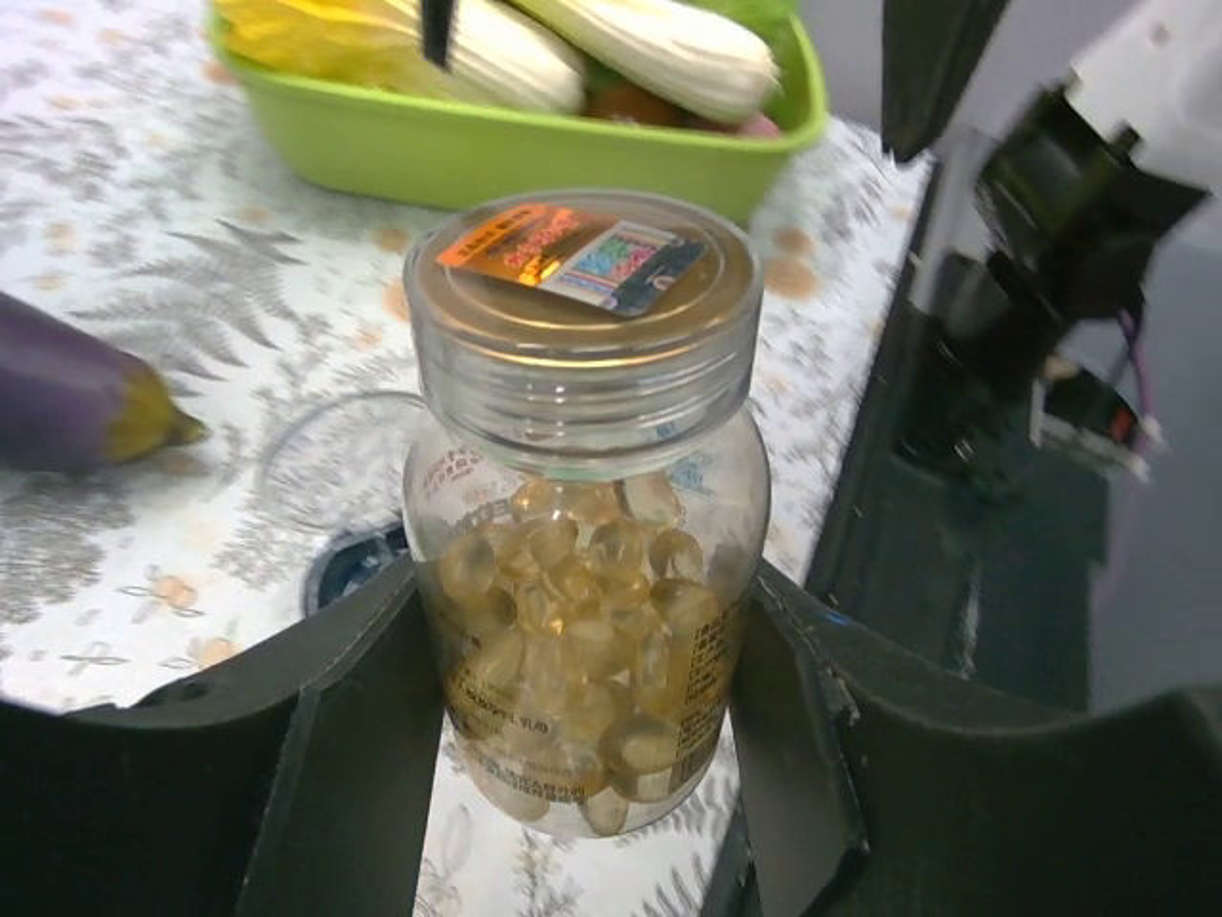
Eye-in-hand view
the bottle located at (587, 472) width, estimated (centimetres) ... 4.5
the bottle located at (587, 472) depth from viewpoint (centimetres) ... 7.7
true distance the bottle located at (587, 472) to the floral cloth located at (159, 230) (centimetres) ... 42.9
the floral cloth located at (159, 230) depth value (centimetres) ... 40.9
